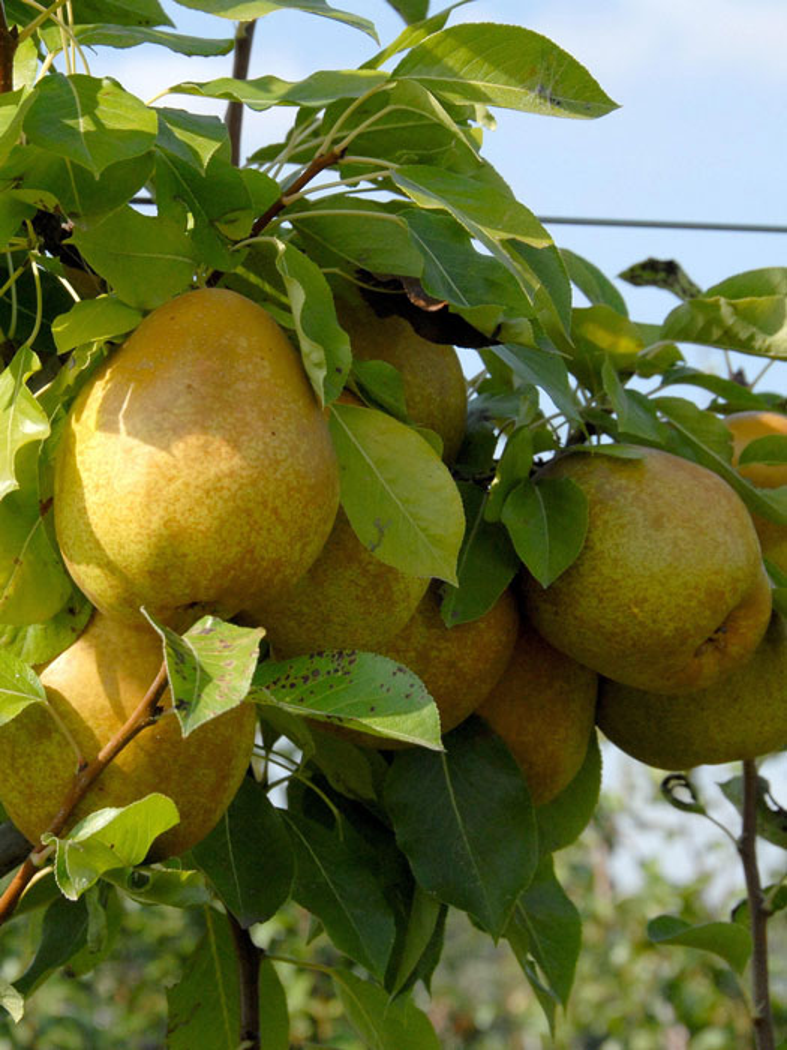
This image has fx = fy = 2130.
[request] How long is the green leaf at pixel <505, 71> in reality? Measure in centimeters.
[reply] Roughly 6.1 centimeters.
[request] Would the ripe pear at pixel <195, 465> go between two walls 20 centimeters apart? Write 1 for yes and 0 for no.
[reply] 1
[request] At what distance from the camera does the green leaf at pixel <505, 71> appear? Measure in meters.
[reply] Roughly 0.610 meters.
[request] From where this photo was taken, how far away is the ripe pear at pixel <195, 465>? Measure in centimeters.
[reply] Roughly 54.5 centimeters.
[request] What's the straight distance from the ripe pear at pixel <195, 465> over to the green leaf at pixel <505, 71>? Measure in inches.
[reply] Roughly 6.1 inches.
